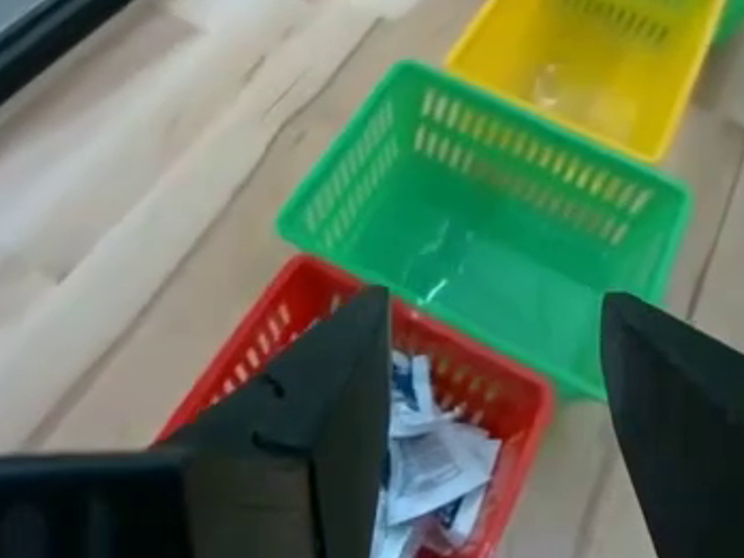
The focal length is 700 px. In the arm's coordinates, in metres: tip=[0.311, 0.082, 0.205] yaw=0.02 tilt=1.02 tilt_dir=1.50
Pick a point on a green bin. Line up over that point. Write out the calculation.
Green bin: pixel (462, 202)
Spot straight below the gripper: (407, 539)
Gap right in the image ≈ 0.027 m
Gap up in the image ≈ 0.167 m
Image right, in the arm's axes = (cos(yaw), sin(yaw)) = (cos(0.02), sin(0.02)) = (1.000, 0.020)
Image up, in the arm's axes = (-sin(yaw), cos(yaw)) = (-0.020, 1.000)
Move = gap right * image right + gap up * image up = 0.027 * (1.000, 0.020) + 0.167 * (-0.020, 1.000) = (0.024, 0.168) m
Goal = tip + move = (0.311, 0.082) + (0.024, 0.168) = (0.335, 0.250) m
Length of the move = sqrt(0.024^2 + 0.168^2) = 0.170 m
Lined up before moving (within 0.02 m)? 0.170 >= 0.02, so no
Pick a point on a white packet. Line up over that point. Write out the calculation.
White packet: pixel (439, 471)
Spot straight below the gripper: (407, 539)
Gap right in the image ≈ 0.010 m
Gap up in the image ≈ 0.022 m
Image right, in the arm's axes = (cos(yaw), sin(yaw)) = (cos(0.02), sin(0.02)) = (1.000, 0.020)
Image up, in the arm's axes = (-sin(yaw), cos(yaw)) = (-0.020, 1.000)
Move = gap right * image right + gap up * image up = 0.010 * (1.000, 0.020) + 0.022 * (-0.020, 1.000) = (0.010, 0.022) m
Goal = tip + move = (0.311, 0.082) + (0.010, 0.022) = (0.321, 0.104) m
Length of the move = sqrt(0.010^2 + 0.022^2) = 0.024 m
Lined up before moving (within 0.02 m)? 0.024 >= 0.02, so no
